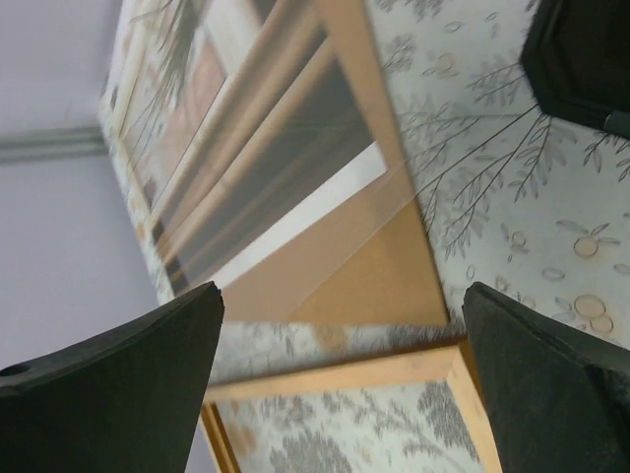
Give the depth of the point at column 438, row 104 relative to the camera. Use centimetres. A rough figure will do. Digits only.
19
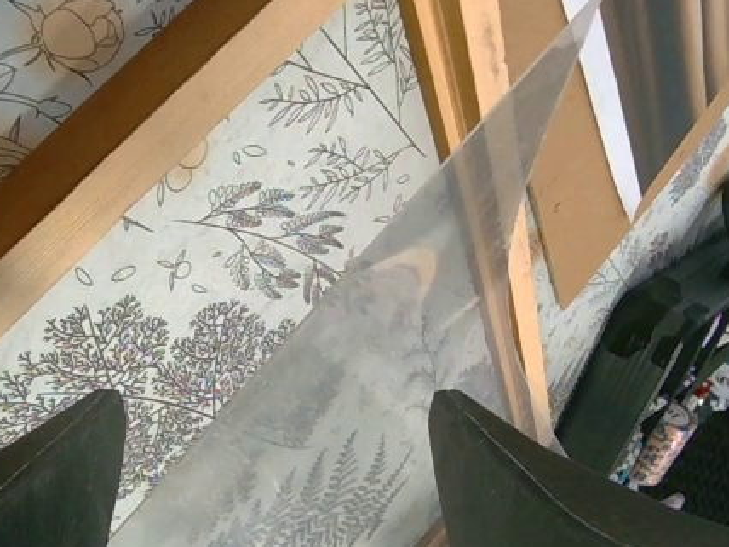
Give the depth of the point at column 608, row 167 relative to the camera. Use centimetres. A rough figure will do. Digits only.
38
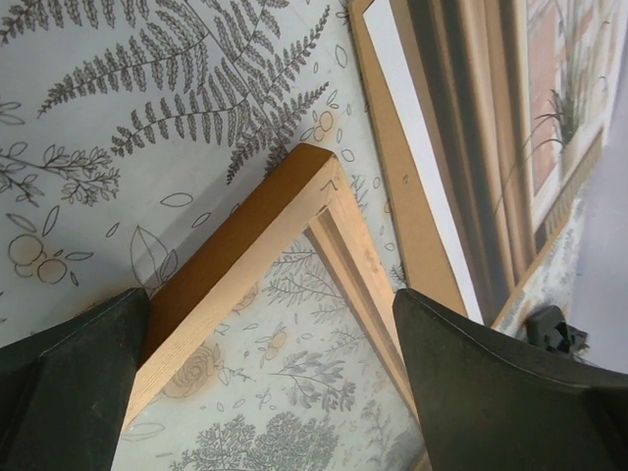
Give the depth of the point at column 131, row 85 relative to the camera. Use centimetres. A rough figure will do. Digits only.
12
